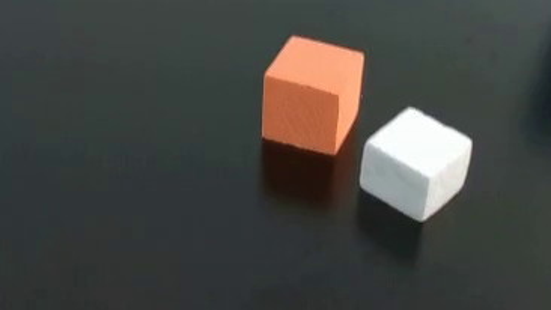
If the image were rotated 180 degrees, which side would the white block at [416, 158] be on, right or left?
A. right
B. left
B.
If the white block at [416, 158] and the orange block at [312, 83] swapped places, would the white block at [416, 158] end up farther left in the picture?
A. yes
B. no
A.
